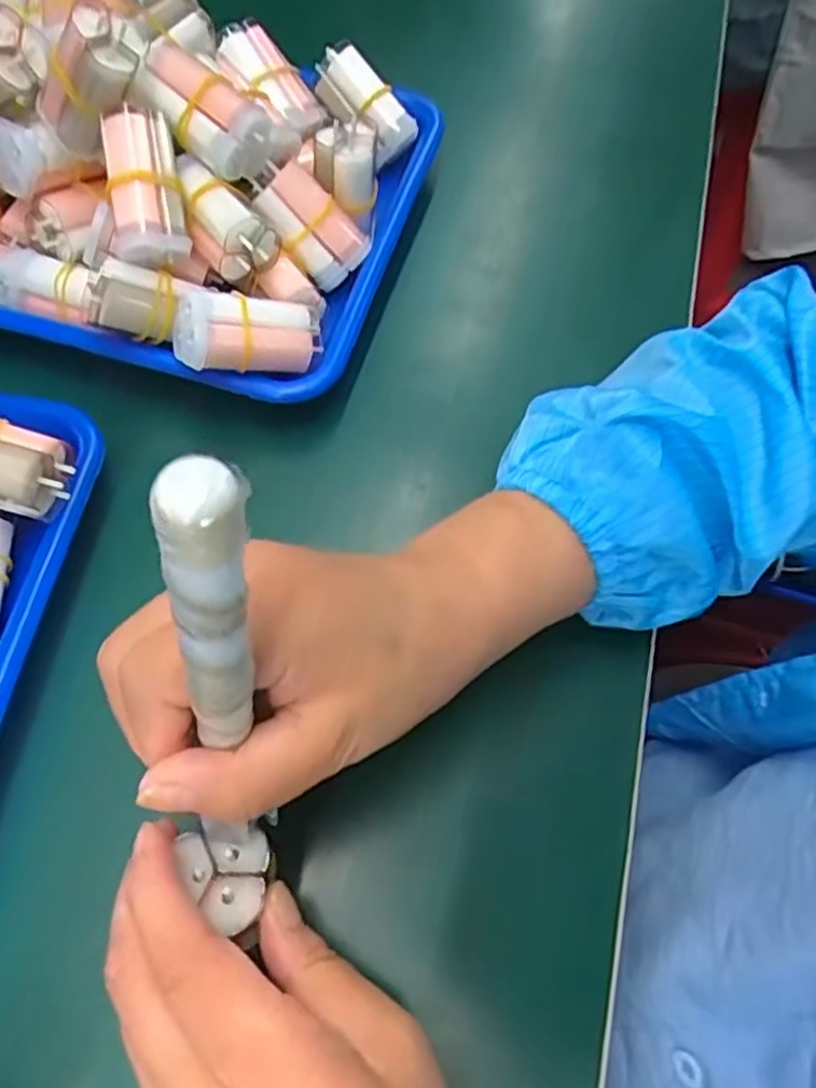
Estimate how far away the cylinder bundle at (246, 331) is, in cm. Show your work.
Opposite edges: (173, 328), (318, 336)
Real size: about 7.0 cm
Apparent size = sqrt((318 - 173)^2 + (336 - 328)^2) = 145 px
Focal length: about 740 px
Depth = focal length * real size / apparent size = 740 * 7.0 / 145 = 35.7 cm
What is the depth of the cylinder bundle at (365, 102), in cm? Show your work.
Opposite edges: (325, 50), (408, 148)
Real size: about 7.6 cm
Apparent size = sqrt((408 - 325)^2 + (148 - 50)^2) = 128 px
Depth = focal length * real size / apparent size = 740 * 7.6 / 128 = 43.9 cm
